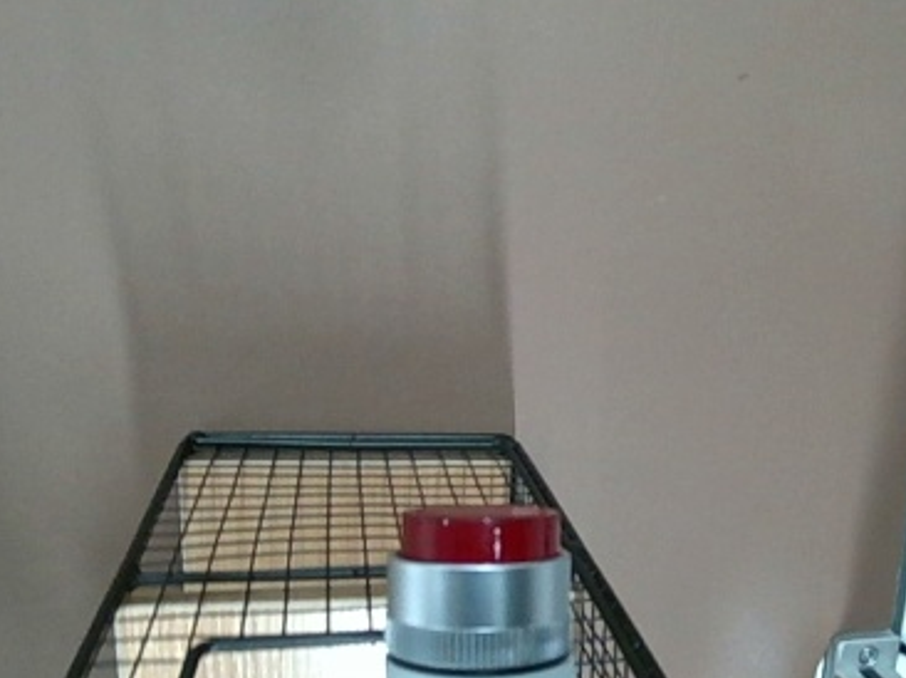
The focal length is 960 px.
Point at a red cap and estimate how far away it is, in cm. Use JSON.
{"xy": [439, 533], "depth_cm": 13.6}
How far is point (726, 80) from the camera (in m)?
0.448
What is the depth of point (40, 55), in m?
0.389
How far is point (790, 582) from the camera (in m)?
0.538
